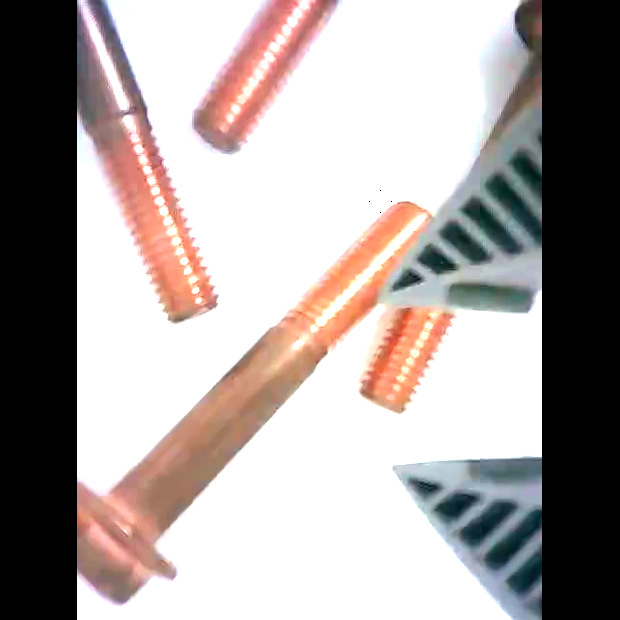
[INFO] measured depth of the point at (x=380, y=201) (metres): 0.153
